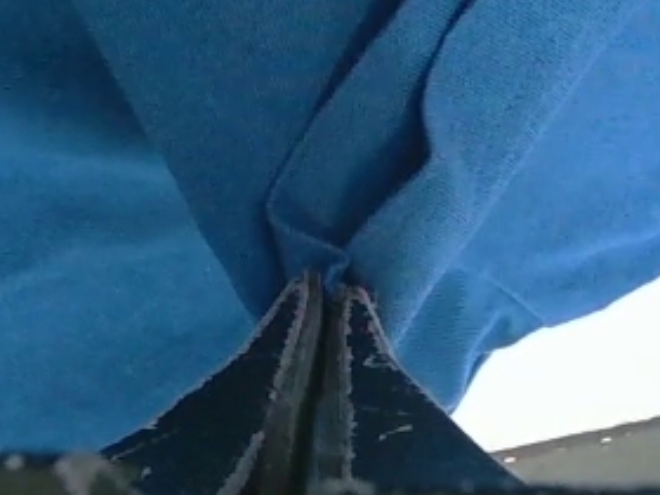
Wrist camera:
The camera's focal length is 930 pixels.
Say which is nearer to the lens: the point at (491, 269) or the point at (418, 401). Answer in JSON.
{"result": "point at (418, 401)"}
Between the point at (243, 477) and the point at (156, 133), which is at greater depth? Answer in JSON.
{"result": "point at (156, 133)"}
What's the depth to the point at (486, 67) (centimeters)? Answer in JSON.
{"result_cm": 16.9}
Which of these two is further from the camera: the point at (371, 446), the point at (50, 22)? Answer in JSON.
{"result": "point at (50, 22)"}
If you measured straight from the point at (418, 401) to the point at (491, 269) with a ruler, what would you get (centimeters)? Answer in JSON.
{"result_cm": 14.6}
